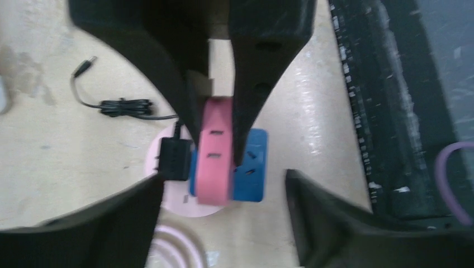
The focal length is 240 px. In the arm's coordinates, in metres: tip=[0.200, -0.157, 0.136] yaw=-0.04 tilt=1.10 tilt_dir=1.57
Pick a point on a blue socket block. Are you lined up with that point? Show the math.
Blue socket block: at (249, 175)
Spot straight below the gripper: (227, 175)
Error right in the image ≈ 0.012 m
Error up in the image ≈ 0.004 m
Image right, in the arm's axes = (cos(yaw), sin(yaw)) = (cos(-0.04), sin(-0.04)) = (0.999, -0.040)
Image up, in the arm's axes = (-sin(yaw), cos(yaw)) = (0.040, 0.999)
Move = error right × image right + error up × image up = 0.012 × (0.999, -0.040) + 0.004 × (0.040, 0.999) = (0.012, 0.004) m
Goal = tip + move = (0.200, -0.157) + (0.012, 0.004) = (0.212, -0.153) m
Length of the move = √(0.012² + 0.004²) = 0.013 m
Lined up (within 0.02 m)? 0.013 < 0.02, so yes
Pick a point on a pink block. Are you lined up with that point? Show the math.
Pink block: at (214, 168)
Spot straight below the gripper: (227, 175)
Error right in the image ≈ -0.005 m
Error up in the image ≈ 0.002 m
Image right, in the arm's axes = (cos(yaw), sin(yaw)) = (cos(-0.04), sin(-0.04)) = (0.999, -0.040)
Image up, in the arm's axes = (-sin(yaw), cos(yaw)) = (0.040, 0.999)
Move = error right × image right + error up × image up = -0.005 × (0.999, -0.040) + 0.002 × (0.040, 0.999) = (-0.005, 0.002) m
Goal = tip + move = (0.200, -0.157) + (-0.005, 0.002) = (0.195, -0.155) m
Length of the move = √((-0.005)² + 0.002²) = 0.005 m
Lined up (within 0.02 m)? 0.005 < 0.02, so yes
